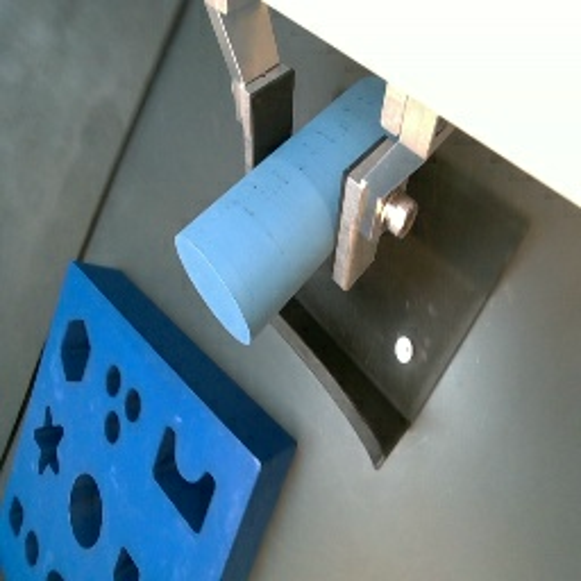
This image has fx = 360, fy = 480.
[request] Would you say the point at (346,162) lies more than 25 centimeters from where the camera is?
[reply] Nope
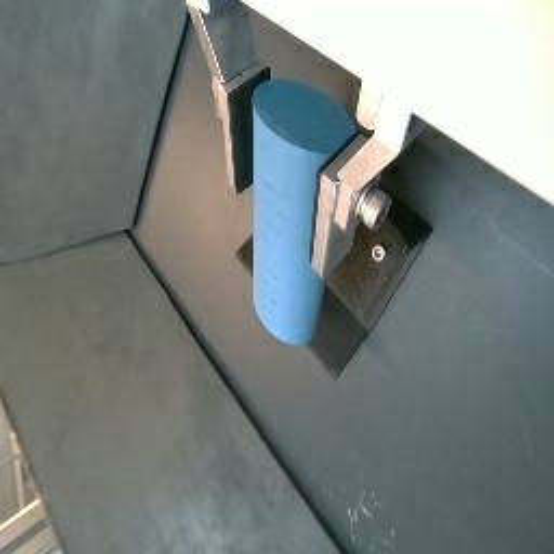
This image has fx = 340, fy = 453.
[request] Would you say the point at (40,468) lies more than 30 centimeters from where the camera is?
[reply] Yep
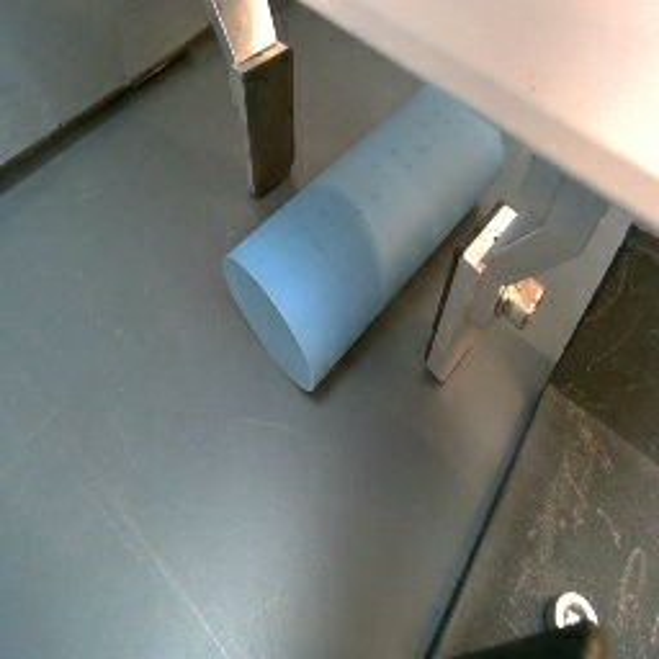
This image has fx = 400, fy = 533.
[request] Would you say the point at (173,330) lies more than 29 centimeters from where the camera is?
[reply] Nope
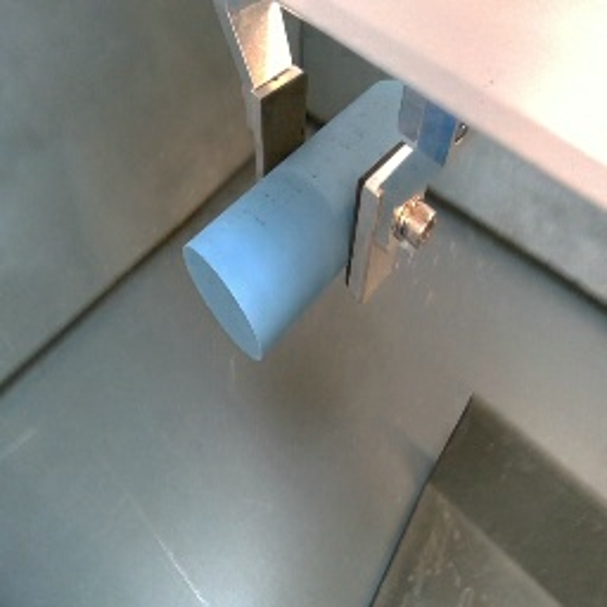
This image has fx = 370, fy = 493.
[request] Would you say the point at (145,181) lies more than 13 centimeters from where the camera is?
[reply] Yep
